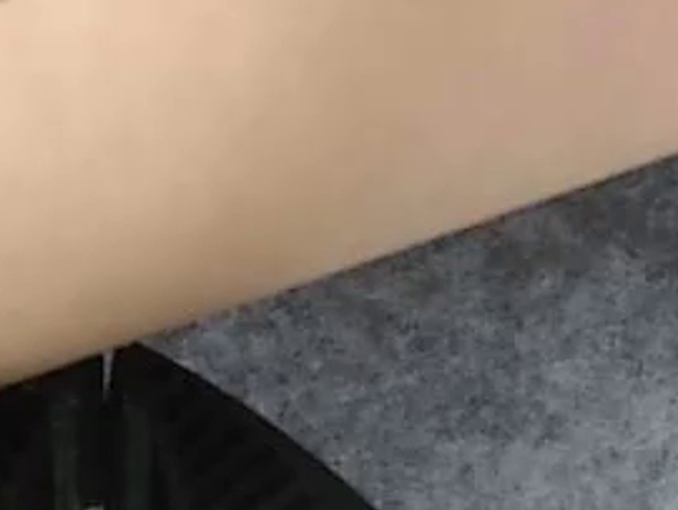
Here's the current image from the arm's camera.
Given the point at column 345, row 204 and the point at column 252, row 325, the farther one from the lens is the point at column 252, row 325.
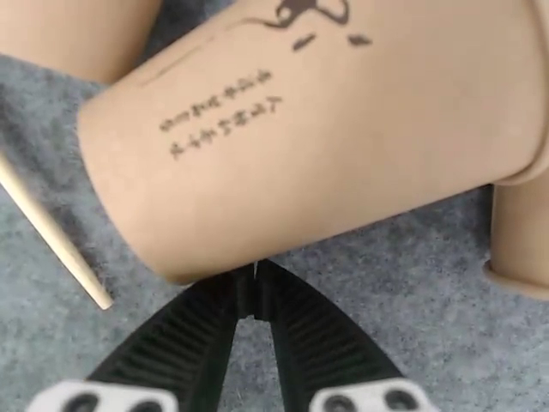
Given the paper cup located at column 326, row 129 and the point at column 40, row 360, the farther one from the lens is the point at column 40, row 360.
